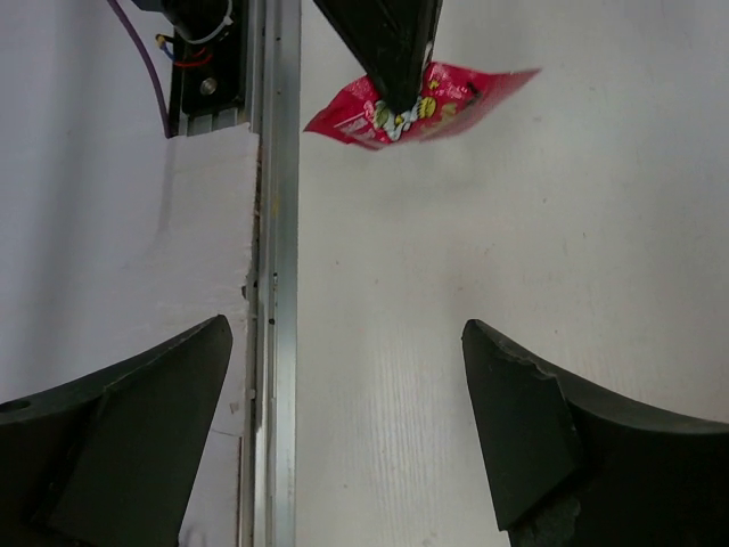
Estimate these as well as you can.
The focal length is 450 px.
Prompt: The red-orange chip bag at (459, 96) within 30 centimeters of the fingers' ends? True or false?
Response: true

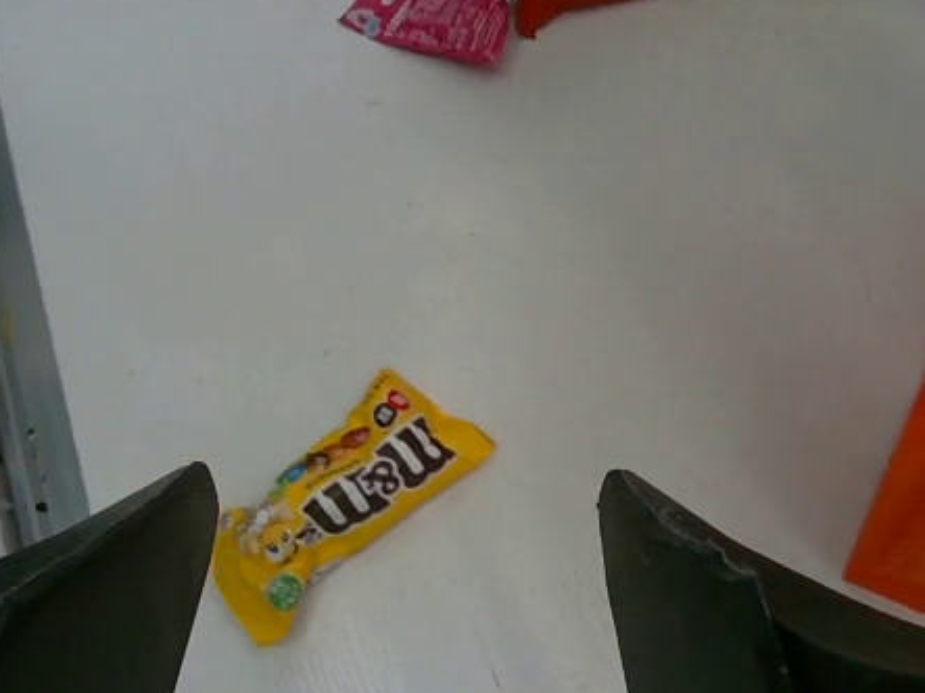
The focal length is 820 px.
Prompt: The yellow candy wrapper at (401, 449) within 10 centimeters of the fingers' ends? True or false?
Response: false

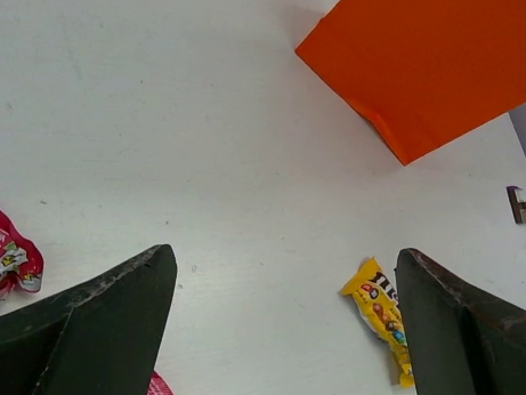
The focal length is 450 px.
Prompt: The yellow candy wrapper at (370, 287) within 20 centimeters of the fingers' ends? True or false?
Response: false

